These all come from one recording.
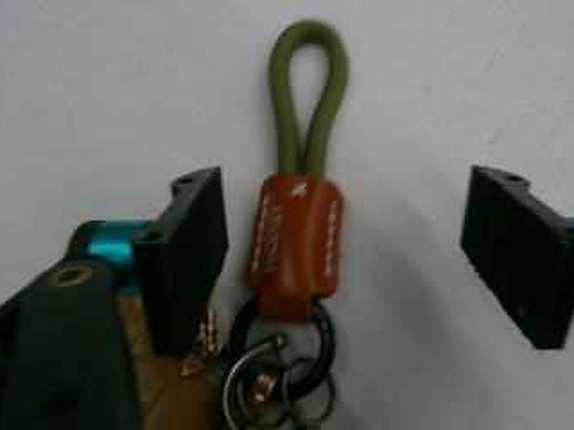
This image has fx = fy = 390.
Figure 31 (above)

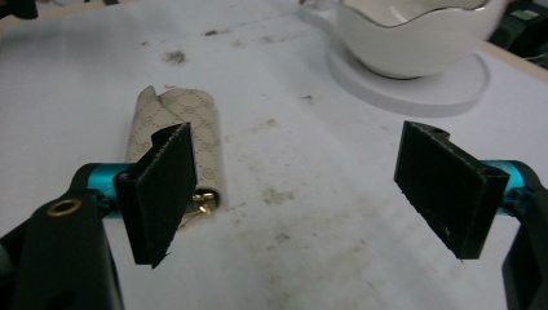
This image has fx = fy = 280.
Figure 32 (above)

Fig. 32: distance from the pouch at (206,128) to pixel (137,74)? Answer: The pouch at (206,128) and pixel (137,74) are 13.8 centimeters apart.
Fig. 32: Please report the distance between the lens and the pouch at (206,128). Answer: Along the camera's viewing axis, the pouch at (206,128) is 20.9 centimeters out.
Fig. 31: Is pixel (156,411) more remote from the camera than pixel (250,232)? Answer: No
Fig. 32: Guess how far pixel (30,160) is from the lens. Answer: From the lens, pixel (30,160) is about 21.1 centimeters away.
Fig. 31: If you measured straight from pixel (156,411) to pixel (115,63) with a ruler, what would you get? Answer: Pixel (156,411) and pixel (115,63) are 11.3 centimeters apart.
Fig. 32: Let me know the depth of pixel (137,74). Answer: From the look of it, pixel (137,74) is 29.0 centimeters from the camera.
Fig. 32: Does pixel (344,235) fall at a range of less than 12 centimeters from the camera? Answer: No
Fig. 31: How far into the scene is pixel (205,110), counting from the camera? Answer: Pixel (205,110) sits 13.2 centimeters from the camera.
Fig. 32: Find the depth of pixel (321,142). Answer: From the lens, pixel (321,142) is about 23.2 centimeters away.
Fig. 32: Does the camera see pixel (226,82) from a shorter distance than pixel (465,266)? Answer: No
